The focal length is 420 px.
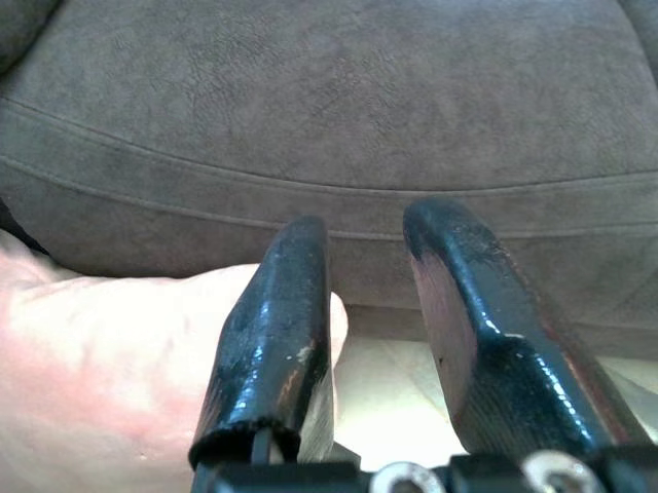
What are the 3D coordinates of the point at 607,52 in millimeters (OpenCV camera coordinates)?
(215, -144, 315)

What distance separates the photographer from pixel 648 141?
29.5cm

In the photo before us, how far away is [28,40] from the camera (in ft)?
0.885

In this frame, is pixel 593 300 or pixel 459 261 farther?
pixel 593 300

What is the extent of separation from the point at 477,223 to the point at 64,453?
1.188 ft

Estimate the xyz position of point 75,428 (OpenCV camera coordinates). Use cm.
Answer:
(-18.4, 13.8, 29.4)

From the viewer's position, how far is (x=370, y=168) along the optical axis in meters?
0.279

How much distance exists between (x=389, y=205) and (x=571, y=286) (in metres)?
0.183

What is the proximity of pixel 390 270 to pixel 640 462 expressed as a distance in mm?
283

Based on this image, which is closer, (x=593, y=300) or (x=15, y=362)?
(x=15, y=362)

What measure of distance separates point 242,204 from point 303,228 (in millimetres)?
215

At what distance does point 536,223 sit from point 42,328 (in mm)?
367

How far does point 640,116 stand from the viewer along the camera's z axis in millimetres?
299

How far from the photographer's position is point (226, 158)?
0.275 meters

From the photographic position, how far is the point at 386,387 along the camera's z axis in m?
0.584

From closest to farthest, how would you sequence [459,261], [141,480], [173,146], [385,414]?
[459,261] < [173,146] < [141,480] < [385,414]

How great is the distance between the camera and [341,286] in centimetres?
34.8

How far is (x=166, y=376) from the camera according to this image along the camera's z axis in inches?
11.66

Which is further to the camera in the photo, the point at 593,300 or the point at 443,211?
the point at 593,300

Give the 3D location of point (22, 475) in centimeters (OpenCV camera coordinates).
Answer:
(-24.8, 19.1, 32.9)

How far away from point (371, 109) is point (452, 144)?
60mm

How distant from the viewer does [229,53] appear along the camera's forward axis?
27.8cm

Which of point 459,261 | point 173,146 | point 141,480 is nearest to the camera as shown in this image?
point 459,261
